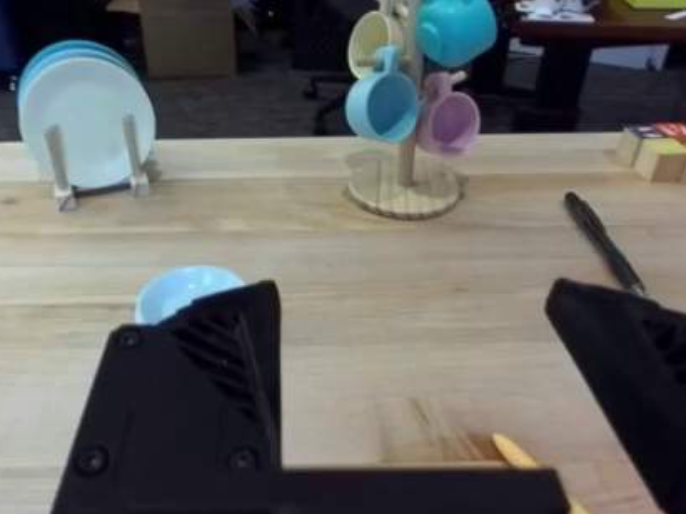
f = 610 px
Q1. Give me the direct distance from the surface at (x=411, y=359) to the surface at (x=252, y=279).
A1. 0.136 m.

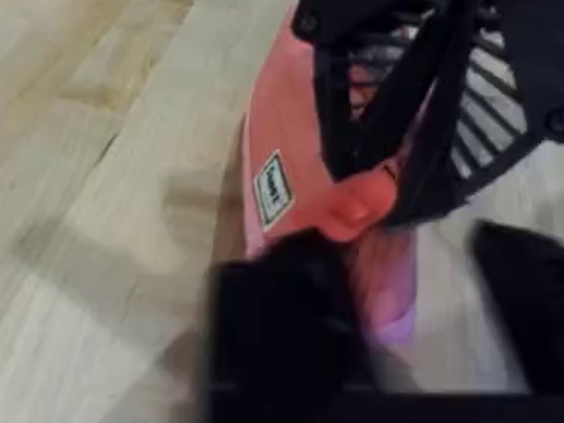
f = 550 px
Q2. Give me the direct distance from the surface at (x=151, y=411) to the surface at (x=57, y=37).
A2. 0.280 m.

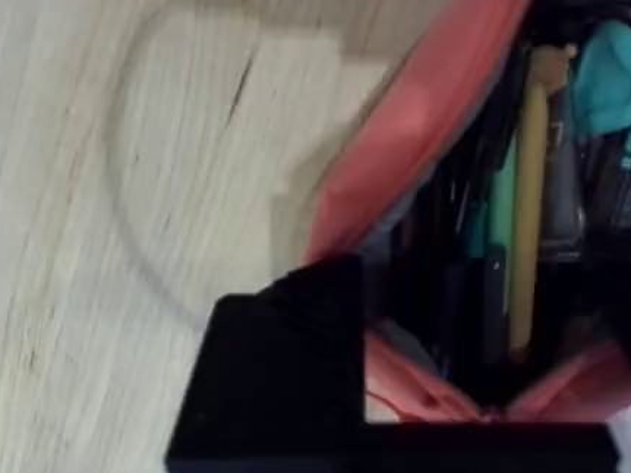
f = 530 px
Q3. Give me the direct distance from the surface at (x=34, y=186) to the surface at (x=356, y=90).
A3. 0.157 m.

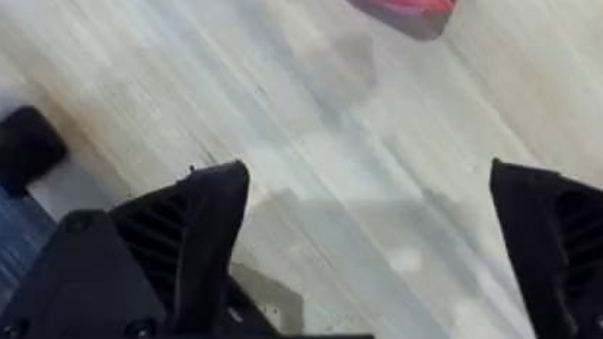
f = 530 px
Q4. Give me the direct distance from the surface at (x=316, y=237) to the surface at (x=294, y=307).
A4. 0.056 m.

